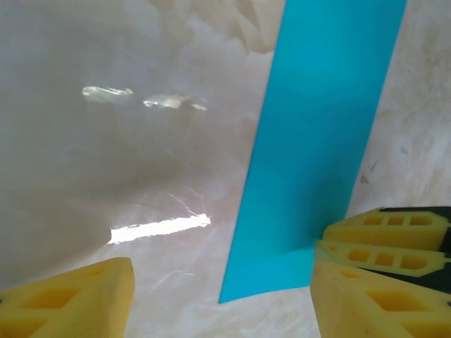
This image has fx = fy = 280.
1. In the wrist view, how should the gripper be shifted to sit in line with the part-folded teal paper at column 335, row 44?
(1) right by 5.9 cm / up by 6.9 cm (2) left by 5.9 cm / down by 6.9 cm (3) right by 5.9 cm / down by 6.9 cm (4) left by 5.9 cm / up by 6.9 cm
(1) right by 5.9 cm / up by 6.9 cm
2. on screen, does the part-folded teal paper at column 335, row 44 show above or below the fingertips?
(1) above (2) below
(1) above
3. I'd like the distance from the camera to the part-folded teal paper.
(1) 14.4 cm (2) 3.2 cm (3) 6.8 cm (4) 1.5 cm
(1) 14.4 cm
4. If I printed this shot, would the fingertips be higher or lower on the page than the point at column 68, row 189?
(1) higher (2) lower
(2) lower
